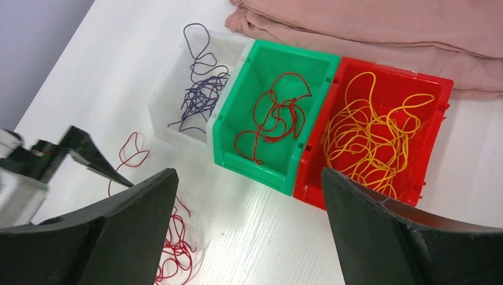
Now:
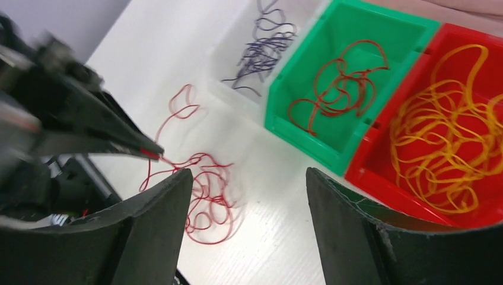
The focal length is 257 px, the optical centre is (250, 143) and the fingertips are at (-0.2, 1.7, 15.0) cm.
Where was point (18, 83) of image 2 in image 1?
out of view
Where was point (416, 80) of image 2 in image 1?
[332, 104]
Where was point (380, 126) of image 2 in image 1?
[312, 147]
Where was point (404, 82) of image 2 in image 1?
[322, 108]
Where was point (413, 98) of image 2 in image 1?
[334, 117]
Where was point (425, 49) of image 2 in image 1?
[333, 79]
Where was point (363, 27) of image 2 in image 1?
[283, 63]
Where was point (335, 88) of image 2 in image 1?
[271, 116]
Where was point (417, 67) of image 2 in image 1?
[331, 94]
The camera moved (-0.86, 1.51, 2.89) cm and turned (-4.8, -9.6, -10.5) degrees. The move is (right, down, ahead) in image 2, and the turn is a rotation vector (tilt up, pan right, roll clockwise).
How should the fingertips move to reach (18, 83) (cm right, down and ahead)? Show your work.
In image 1: out of view, so can't triangulate
Depth ≈ 14.6 cm
Right of the camera = (x − centre x) × depth / focal length = (18 − 250) × 14.6 / 257 = -13.2 cm
Down from the camera = (y − centre y) × depth / focal length = (83 − 143) × 14.6 / 257 = -3.4 cm
From the fingertips = (right, down, depth) − fingertips = (-13.2, -3.4, 14.6) − (-0.2, 1.7, 15.0) = (-13.0, -5.1, -0.4) cm
Would the fingertips close on that exact spot? no
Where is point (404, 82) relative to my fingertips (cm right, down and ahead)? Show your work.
In image 1: (322, 108)
Lens distortion: small
Without the rotation = (322, 108) rotated by (4.8, 9.6, 10.5) degrees = (380, 102)
Shift in x = 380 − 404 = -24 px
Pixels from centre = 380 − 250 = 130 px
Depth = (focal length × move right − pixels from centre × move ahead) / shift = (257 × (-0.86) − 130 × 2.89) / (-24) = (-221.02 − 375.7) / (-24) = -596.72 / (-24) = 24.9 cm
Right of the camera ≈ 15.1 cm
Down from the camera ≈ -6.0 cm
From the fingertips = (right, down, depth) − fingertips = (15.1, -6.0, 24.9) − (-0.2, 1.7, 15.0) = (15.3, -7.7, 9.9) cm
Would the fingertips close on that exact spot? no
